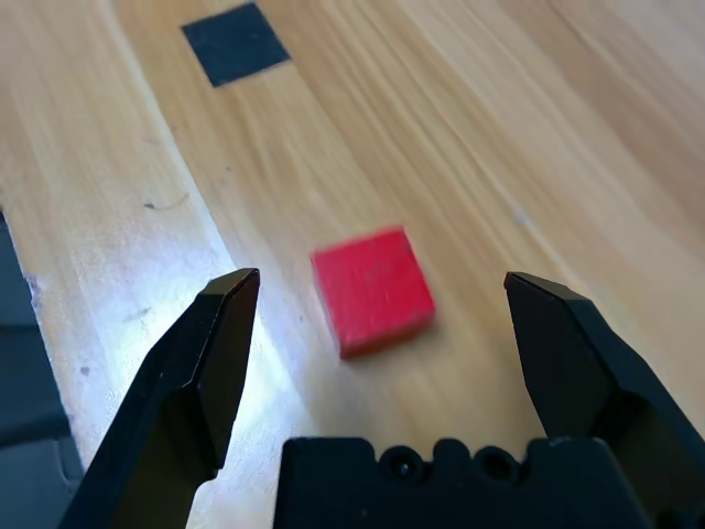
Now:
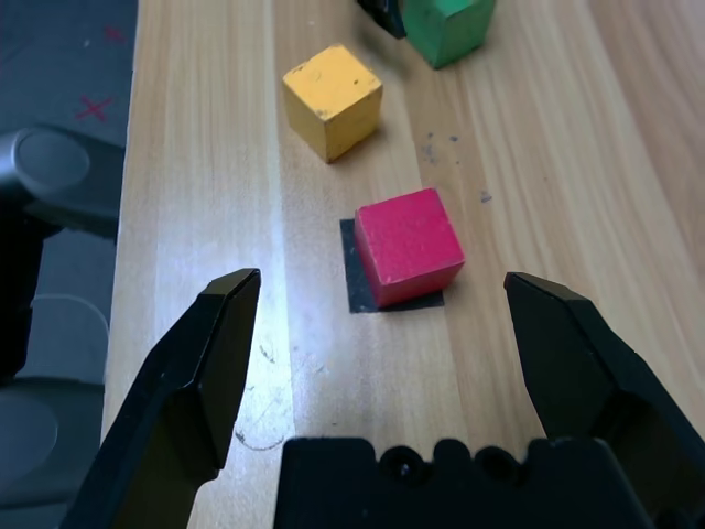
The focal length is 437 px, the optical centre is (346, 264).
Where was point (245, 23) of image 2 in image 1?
out of view
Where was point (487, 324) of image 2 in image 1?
[330, 62]
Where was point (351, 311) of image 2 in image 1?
[214, 88]
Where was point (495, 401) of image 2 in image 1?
[354, 108]
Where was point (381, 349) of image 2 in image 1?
[249, 105]
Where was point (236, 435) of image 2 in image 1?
[145, 204]
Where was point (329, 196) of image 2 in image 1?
[165, 17]
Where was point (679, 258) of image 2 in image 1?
out of view
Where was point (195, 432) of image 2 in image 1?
on the gripper
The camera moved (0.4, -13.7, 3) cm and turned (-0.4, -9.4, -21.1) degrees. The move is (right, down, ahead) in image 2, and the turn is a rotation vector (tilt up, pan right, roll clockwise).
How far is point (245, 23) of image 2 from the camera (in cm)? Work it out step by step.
In image 1: out of view, so can't triangulate
Depth by eye ≈ 29.0 cm
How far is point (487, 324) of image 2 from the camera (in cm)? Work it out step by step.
In image 1: (330, 62)
Lens distortion: small
With the camera's turn undone = (330, 62) rotated by (0.4, 9.4, 21.1) degrees = (477, 75)
Parallax in y = 75 − 324 = -249 px
Pixels from centre = 75 − 264 = -189 px
Depth = (focal length × move down − pixels from centre × move ahead) / parallax = (437 × (-13.7) − (-189) × 3) / (-249) = (-5986.9 − (-567)) / (-249) = -5419.9 / (-249) = 21.8 cm
